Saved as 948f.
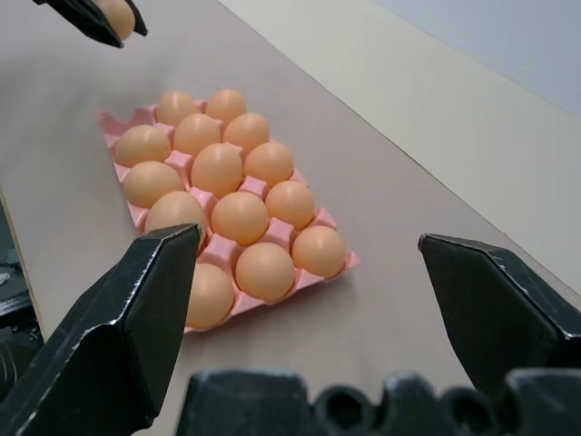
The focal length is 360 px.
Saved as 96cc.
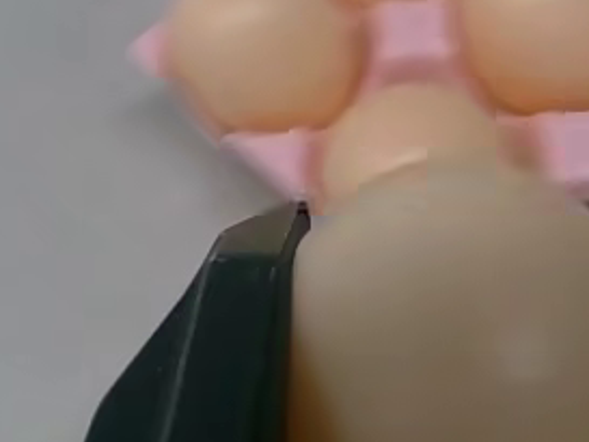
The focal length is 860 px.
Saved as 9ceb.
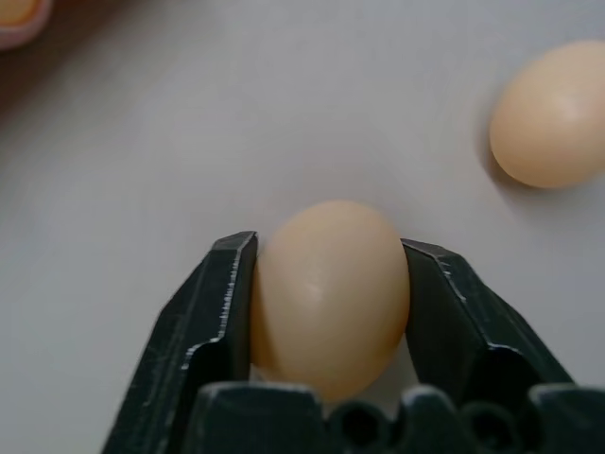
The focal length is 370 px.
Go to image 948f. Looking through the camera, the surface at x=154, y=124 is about 323 millimeters away.
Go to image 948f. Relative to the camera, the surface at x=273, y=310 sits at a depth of 250 millimeters.
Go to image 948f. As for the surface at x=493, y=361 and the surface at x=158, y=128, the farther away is the surface at x=158, y=128.
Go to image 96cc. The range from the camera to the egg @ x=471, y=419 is 68 millimeters.
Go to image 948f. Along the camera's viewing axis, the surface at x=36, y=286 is 234 millimeters out.
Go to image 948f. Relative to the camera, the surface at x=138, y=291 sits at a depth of 62 millimeters.
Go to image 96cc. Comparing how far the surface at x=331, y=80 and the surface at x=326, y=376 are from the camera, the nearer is the surface at x=326, y=376.
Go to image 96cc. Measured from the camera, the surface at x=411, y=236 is 75 millimeters away.
